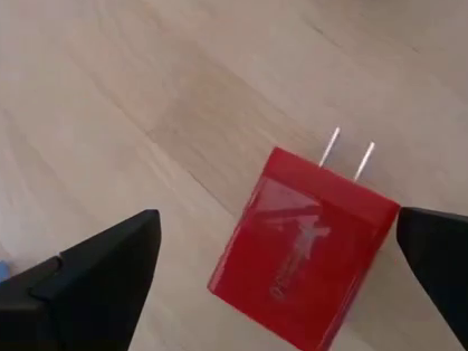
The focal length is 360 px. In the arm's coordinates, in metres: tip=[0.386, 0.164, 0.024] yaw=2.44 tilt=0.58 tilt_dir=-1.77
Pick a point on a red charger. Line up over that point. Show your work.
Red charger: at (314, 225)
Going straight down, the gripper lands at: (291, 225)
Gap right in the picture ≈ 0.007 m
Gap up in the picture ≈ -0.001 m
Picture right, in the arm's axes = (cos(yaw), sin(yaw)) = (cos(2.44), sin(2.44)) = (-0.764, 0.645)
Picture up, in the arm's axes = (-sin(yaw), cos(yaw)) = (-0.645, -0.764)
Move = gap right × picture right + gap up × picture up = 0.007 × (-0.764, 0.645) + (-0.001) × (-0.645, -0.764) = (-0.005, 0.005) m
Goal = tip + move = (0.386, 0.164) + (-0.005, 0.005) = (0.381, 0.169) m
Length of the move = √((-0.005)² + 0.005²) = 0.007 m
Lined up to begin with (within 0.02 m)? 0.007 < 0.02, so yes
